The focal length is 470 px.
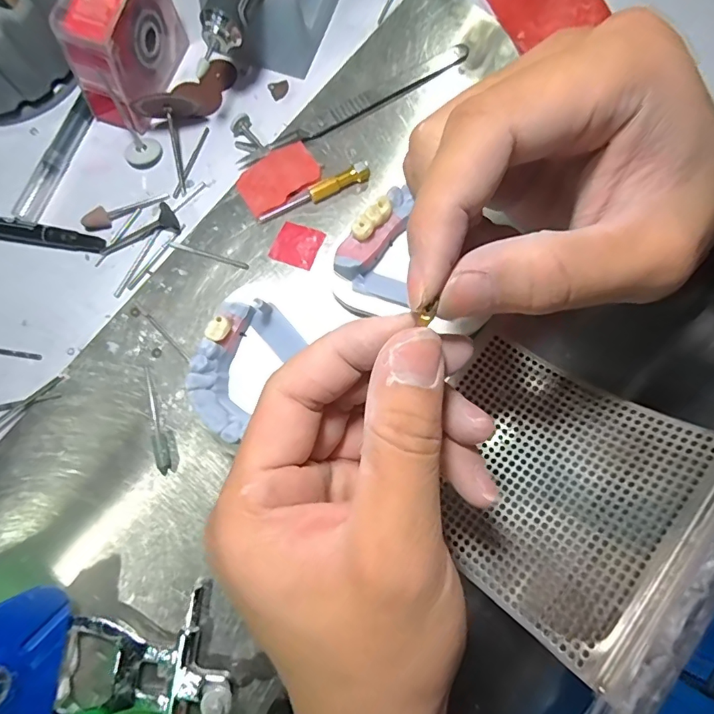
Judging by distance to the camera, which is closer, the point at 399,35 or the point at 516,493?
the point at 516,493

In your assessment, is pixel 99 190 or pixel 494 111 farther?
pixel 99 190

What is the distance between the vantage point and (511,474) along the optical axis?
8.05 inches

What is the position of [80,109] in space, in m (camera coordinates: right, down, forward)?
(-0.148, -0.132, 0.253)

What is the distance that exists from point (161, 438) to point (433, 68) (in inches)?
9.63

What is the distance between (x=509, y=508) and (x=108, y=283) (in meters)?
0.222

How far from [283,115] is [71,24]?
102 millimetres

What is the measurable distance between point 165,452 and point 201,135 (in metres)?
0.170

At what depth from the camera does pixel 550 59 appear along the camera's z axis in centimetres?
11.9

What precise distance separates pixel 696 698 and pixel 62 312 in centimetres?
36.6

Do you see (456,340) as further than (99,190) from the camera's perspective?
No

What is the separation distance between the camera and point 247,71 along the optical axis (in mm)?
266

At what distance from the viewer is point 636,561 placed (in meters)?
0.164

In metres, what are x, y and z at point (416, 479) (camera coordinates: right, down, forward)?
(0.015, 0.032, 0.124)

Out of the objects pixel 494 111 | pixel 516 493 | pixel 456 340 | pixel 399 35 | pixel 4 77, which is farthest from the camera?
pixel 399 35

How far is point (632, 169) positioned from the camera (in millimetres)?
130

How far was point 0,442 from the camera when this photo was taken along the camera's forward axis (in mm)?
227

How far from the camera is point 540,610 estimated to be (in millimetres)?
174

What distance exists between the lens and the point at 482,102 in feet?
0.377

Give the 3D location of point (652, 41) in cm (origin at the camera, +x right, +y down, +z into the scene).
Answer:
(7.3, -7.8, 11.6)

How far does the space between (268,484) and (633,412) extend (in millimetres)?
152

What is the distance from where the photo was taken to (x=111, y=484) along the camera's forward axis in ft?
0.736

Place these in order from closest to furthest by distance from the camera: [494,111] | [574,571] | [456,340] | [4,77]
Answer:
1. [494,111]
2. [456,340]
3. [574,571]
4. [4,77]
